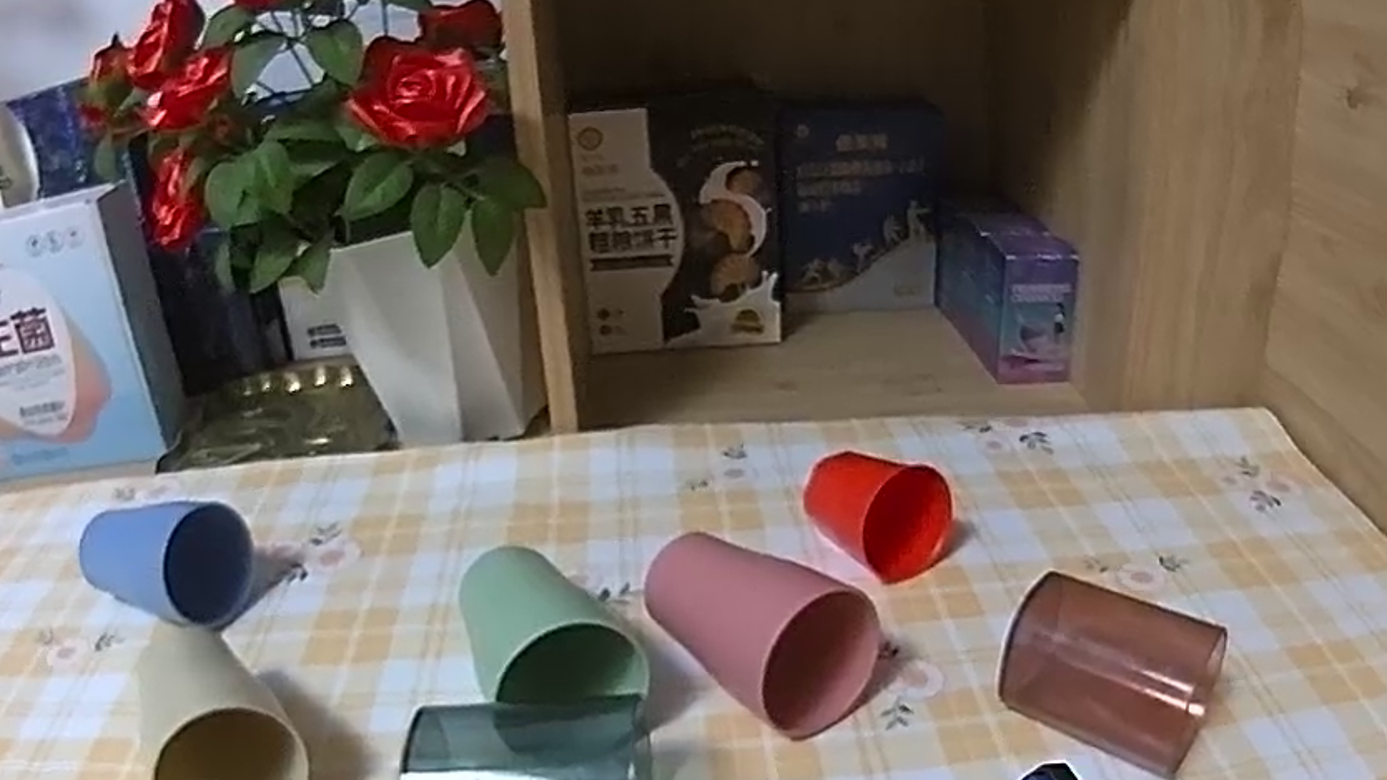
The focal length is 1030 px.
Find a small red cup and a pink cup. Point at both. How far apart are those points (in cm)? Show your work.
Small red cup: at (878, 511), depth ≈ 56.8 cm
Pink cup: at (762, 632), depth ≈ 42.4 cm
Gap in the image plane ≈ 10.1 cm
Depth gap = 56.8 - 42.4 = 14.4 cm
Total distance = √(gap in the image plane² + depth gap²) = √(10.1² + 14.4²) = 17.6 cm
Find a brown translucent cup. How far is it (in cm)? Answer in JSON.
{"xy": [1110, 669], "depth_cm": 40.1}
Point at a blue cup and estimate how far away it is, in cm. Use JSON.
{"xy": [170, 562], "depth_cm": 53.9}
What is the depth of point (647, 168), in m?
0.820
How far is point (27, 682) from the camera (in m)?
0.523
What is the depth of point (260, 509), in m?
0.674
